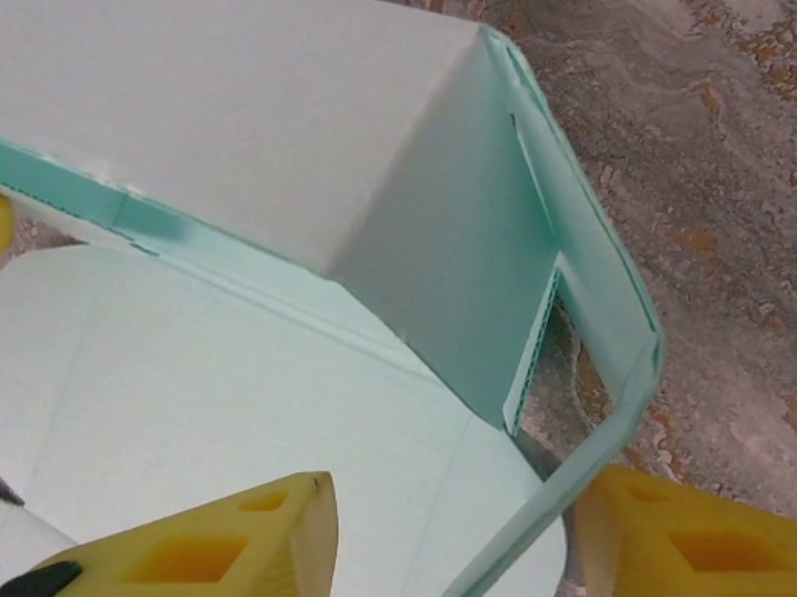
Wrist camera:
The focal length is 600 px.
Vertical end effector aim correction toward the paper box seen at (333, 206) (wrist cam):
up
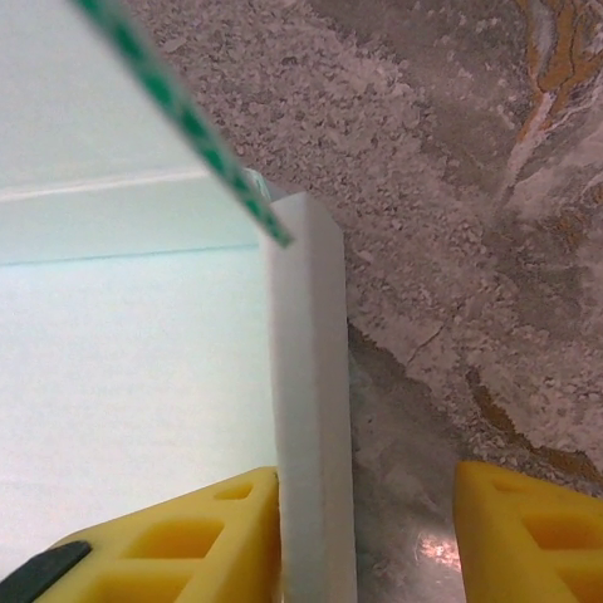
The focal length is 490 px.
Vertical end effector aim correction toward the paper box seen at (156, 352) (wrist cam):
up
